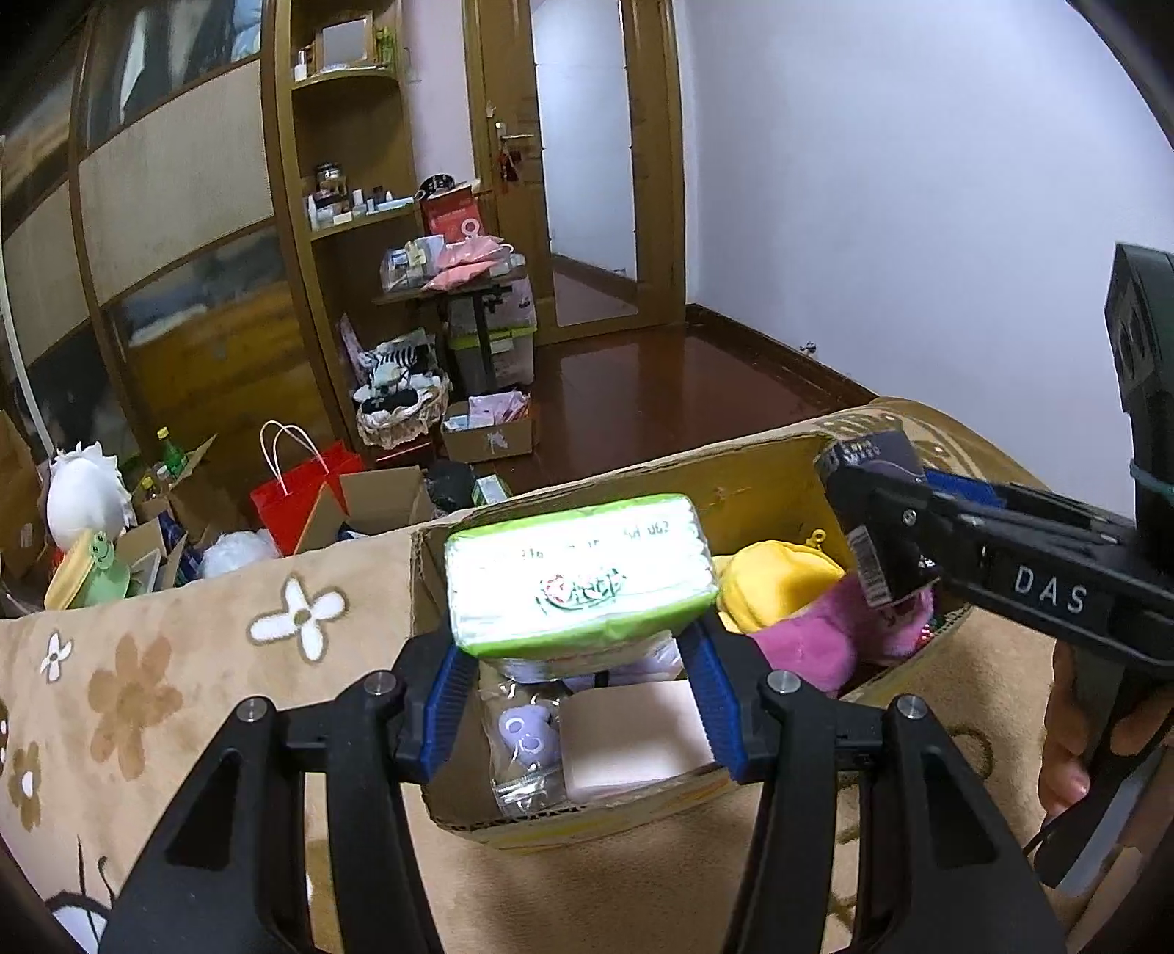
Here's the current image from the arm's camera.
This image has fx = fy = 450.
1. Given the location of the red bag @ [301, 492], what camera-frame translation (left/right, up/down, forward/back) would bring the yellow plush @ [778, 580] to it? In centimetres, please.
60.3 left / 3.3 up / 46.3 forward
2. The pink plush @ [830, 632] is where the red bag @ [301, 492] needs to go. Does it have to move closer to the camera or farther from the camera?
closer
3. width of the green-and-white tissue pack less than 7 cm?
yes
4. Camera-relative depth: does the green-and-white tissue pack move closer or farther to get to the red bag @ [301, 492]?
farther
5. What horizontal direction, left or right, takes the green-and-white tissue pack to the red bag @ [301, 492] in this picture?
left
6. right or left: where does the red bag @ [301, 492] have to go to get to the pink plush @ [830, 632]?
right
